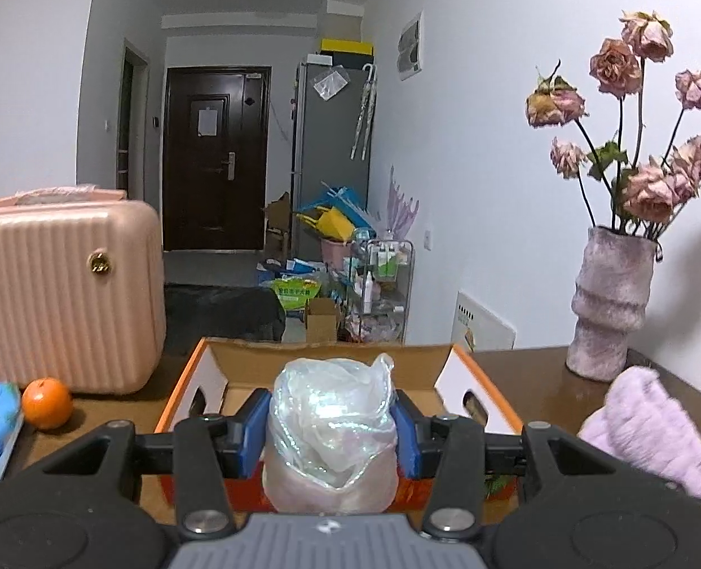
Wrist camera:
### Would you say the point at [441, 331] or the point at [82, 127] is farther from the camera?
The point at [82, 127]

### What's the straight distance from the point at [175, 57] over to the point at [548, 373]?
4.83 m

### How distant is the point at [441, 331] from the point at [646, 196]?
1.45 m

